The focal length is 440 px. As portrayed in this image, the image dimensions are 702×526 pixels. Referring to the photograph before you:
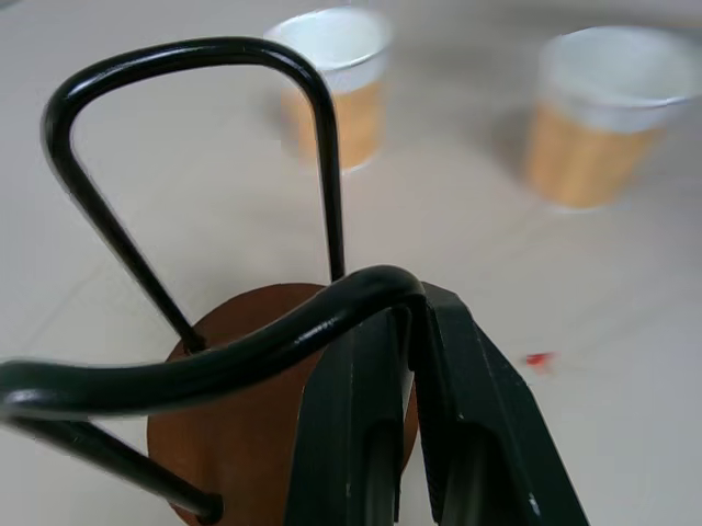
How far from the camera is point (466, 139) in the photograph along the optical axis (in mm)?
313

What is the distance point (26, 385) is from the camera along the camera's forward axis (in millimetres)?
60

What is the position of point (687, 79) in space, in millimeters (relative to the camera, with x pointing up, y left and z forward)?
(92, -167, 212)

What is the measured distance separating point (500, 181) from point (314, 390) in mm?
258

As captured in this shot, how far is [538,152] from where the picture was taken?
0.823 ft

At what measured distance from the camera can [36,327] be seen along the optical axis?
0.809ft

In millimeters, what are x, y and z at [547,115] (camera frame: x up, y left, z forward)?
(81, -106, 231)

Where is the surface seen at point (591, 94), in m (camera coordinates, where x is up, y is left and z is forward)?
(0.086, -0.122, 0.217)

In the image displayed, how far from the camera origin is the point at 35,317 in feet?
0.822

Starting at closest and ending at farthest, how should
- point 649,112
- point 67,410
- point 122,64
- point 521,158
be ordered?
point 67,410, point 122,64, point 649,112, point 521,158

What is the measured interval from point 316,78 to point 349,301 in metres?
0.063

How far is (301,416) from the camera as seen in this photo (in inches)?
2.43

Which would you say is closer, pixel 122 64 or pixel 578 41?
pixel 122 64

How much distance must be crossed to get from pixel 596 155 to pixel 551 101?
0.123 ft

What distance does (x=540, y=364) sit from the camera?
8.29 inches

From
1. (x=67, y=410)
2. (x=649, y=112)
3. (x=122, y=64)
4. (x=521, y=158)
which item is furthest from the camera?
(x=521, y=158)

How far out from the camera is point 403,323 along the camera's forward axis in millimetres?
78

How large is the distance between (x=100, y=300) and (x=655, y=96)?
1.059ft

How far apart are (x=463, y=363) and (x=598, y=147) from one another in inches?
8.16

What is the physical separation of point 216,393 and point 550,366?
0.193 metres

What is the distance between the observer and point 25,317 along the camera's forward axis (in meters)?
0.251

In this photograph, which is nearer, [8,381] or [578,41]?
[8,381]

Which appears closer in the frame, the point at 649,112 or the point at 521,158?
the point at 649,112
